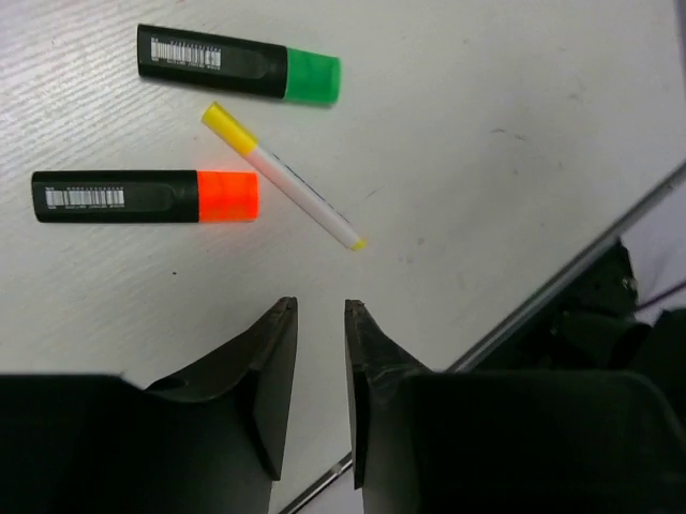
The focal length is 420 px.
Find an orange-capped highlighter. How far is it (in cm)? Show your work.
Pixel: (177, 195)
Endpoints: (145, 170), (145, 222)
Apparent size = 222 − 170 = 52 px
True size ≈ 2.6 cm
Distance = focal length × true size / apparent size = 420 × 2.6 / 52 = 21.0 cm
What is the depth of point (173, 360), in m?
0.24
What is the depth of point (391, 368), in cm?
8.4
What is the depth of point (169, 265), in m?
0.23
